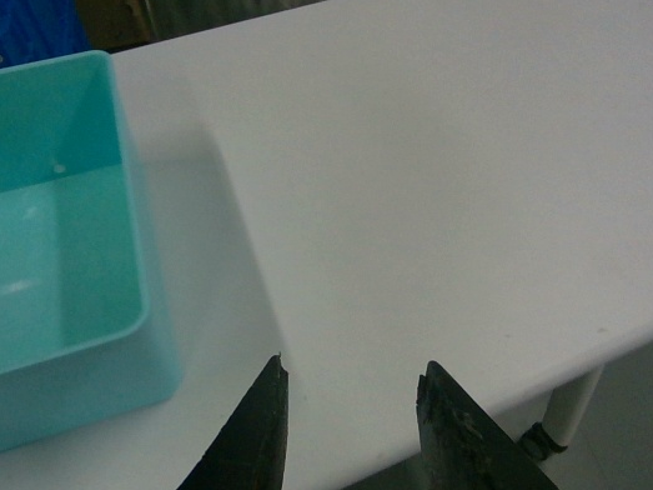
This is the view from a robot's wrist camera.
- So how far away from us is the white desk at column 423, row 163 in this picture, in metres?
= 0.425
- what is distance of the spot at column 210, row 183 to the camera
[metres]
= 0.410
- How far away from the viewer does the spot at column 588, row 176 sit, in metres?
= 0.413
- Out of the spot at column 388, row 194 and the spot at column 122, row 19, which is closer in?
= spot at column 388, row 194
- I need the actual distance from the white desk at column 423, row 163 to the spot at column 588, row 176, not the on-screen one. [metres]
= 0.132
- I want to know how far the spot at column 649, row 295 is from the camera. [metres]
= 0.343
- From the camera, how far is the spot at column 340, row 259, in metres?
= 0.363
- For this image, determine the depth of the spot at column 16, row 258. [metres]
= 0.358
